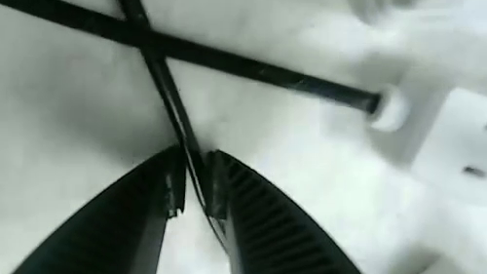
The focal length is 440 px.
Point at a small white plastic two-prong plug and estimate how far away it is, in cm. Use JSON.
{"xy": [454, 136], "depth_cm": 12.6}
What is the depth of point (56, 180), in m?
0.12
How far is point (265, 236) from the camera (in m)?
0.10
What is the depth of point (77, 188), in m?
0.12
